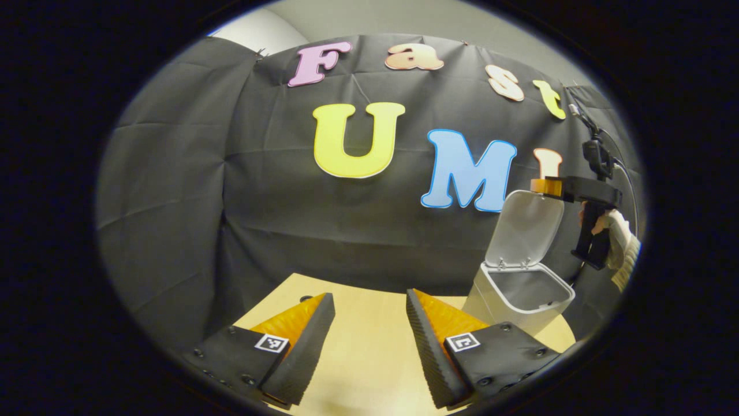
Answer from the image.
What depth would a depth sensor at the camera report for point <280, 181>?
a: 123 centimetres
b: 42 centimetres
c: 72 centimetres
d: 24 centimetres
c
Find the distance between point <276, 108> and the camera.
a: 67 centimetres
b: 302 centimetres
c: 110 centimetres
d: 183 centimetres
a
what depth is point <431, 340> at
a: 7 centimetres
b: 4 centimetres
c: 13 centimetres
a
Which of point <422, 125> and point <302, 315> is at the front, depth-wise?
a: point <302, 315>
b: point <422, 125>
a
Tell me how far into the scene point <488, 163> sits, measured from the camera.
a: 36 centimetres
b: 60 centimetres
c: 170 centimetres
d: 101 centimetres
b
Are the camera and point <482, 254> separated by more than 100 centimetres?
a: Yes
b: No
b
